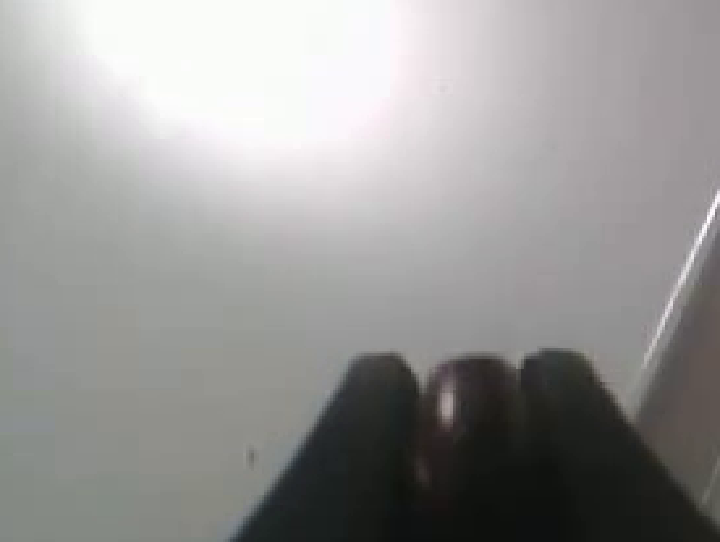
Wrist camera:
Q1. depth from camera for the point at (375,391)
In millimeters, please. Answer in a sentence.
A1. Relative to the camera, the point at (375,391) sits at a depth of 111 mm.

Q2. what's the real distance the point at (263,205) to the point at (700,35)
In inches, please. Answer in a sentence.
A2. Going straight from the point at (263,205) to the point at (700,35) covers 6.6 in.

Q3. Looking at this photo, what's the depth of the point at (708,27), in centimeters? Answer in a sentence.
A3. The point at (708,27) has a depth from the camera of 27.3 cm.

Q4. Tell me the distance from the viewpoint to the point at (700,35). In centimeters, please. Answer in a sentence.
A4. Along the camera's viewing axis, the point at (700,35) is 27.4 cm out.

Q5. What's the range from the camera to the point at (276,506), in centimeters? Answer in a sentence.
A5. The distance from the camera to the point at (276,506) is 9.5 cm.

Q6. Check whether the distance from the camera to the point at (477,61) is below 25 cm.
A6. No

